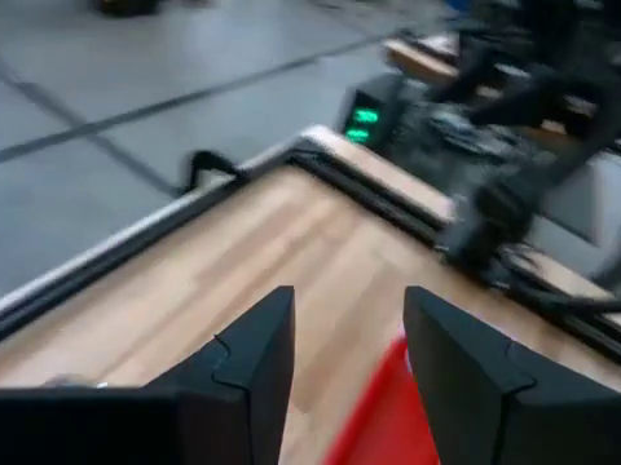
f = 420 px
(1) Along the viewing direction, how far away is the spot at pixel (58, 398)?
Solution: 3.5 centimeters from the camera.
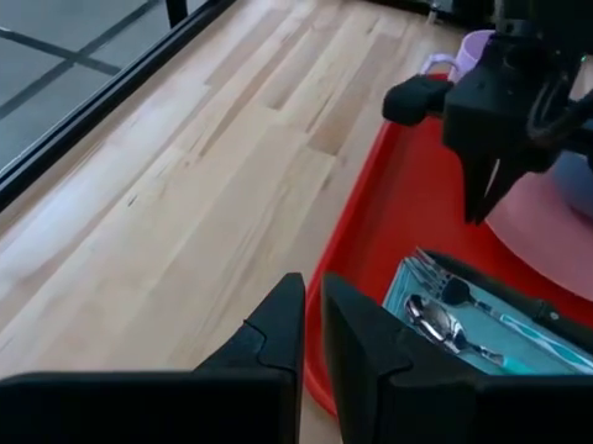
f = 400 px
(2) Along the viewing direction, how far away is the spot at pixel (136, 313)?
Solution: 33.6 centimeters from the camera.
